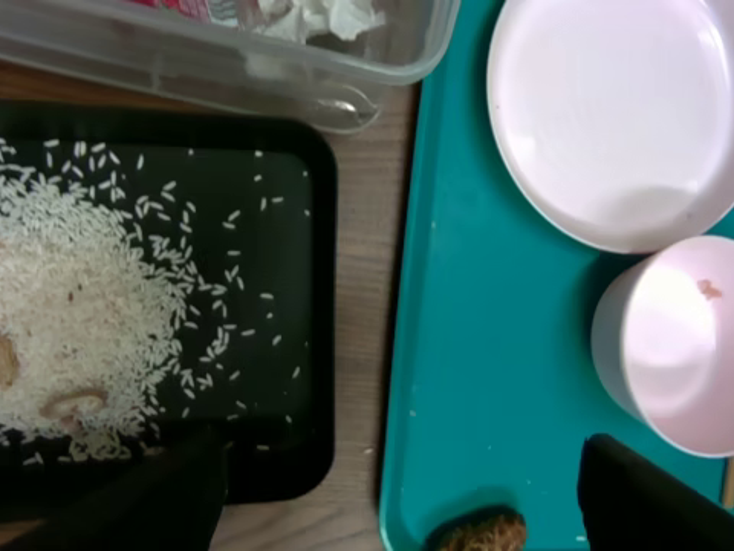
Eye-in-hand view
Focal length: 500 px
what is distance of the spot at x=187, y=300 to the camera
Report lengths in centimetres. The depth is 27.1 cm.
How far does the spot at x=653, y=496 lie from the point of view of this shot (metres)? Estimated at 0.067 m.
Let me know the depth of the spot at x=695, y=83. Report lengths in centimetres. About 29.3 cm from the camera.
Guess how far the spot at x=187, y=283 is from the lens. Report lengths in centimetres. About 27.0 cm from the camera.
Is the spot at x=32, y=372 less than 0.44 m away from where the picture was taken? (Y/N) Y
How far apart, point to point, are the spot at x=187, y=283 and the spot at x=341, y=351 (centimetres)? About 9.1 cm apart.
